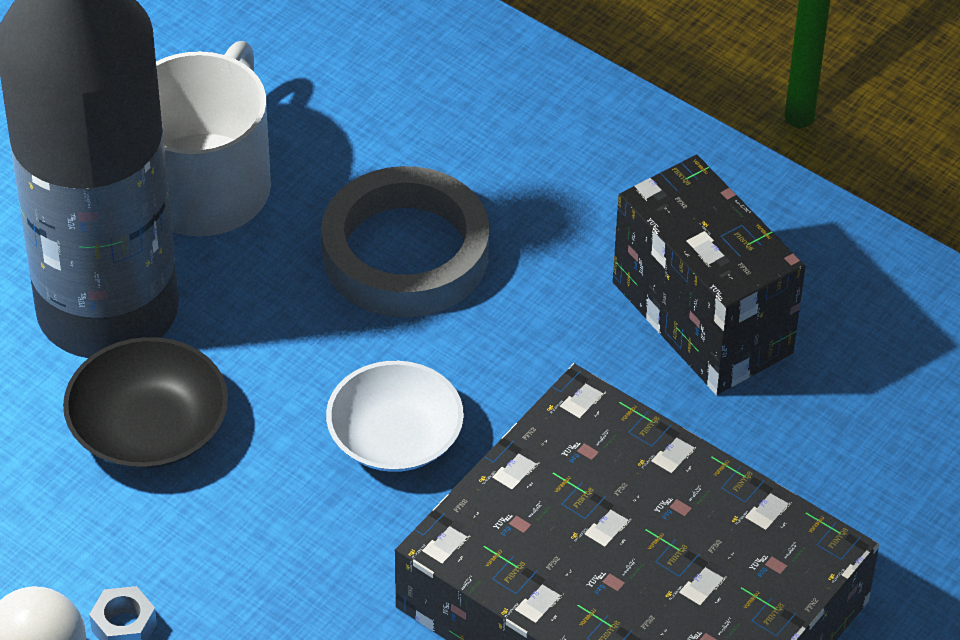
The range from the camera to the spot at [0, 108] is 6.8 feet.
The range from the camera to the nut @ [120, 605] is 5.9 feet.
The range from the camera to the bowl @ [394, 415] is 6.2 feet.
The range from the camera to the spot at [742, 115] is 9.7 feet.
